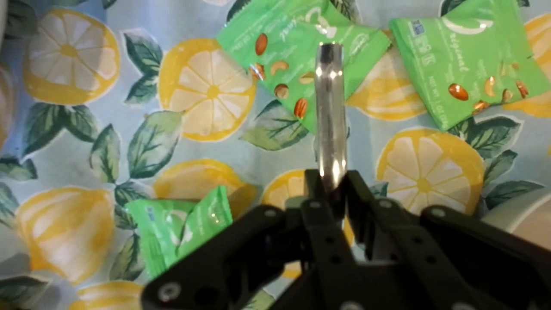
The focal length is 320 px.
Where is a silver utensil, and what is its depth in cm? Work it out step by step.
Pixel: (330, 112)
Edges: (330, 43), (331, 191)
Span in the image = sqrt((331 - 330)^2 + (191 - 43)^2) = 148 px
Real span ≈ 7.5 cm
Depth = focal length * real span / span in the image = 320 * 7.5 / 148 = 16.2 cm
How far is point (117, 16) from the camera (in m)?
0.243
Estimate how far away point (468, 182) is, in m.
0.229
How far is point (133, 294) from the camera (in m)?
0.234
